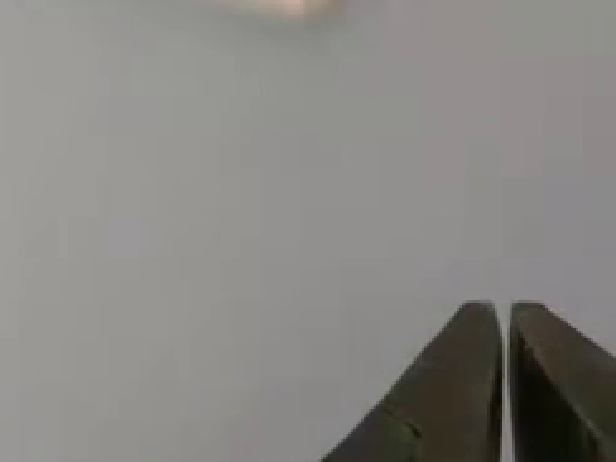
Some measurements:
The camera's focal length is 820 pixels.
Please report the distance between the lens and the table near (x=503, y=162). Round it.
About 21 centimetres.

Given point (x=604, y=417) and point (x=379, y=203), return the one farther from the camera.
Point (x=379, y=203).

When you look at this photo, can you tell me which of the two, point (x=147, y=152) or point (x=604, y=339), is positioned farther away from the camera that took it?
Point (x=147, y=152).

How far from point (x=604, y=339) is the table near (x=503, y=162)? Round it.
About 5 centimetres.

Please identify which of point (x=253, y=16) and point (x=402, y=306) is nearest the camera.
Point (x=402, y=306).

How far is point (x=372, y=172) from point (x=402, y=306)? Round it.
About 4 centimetres.

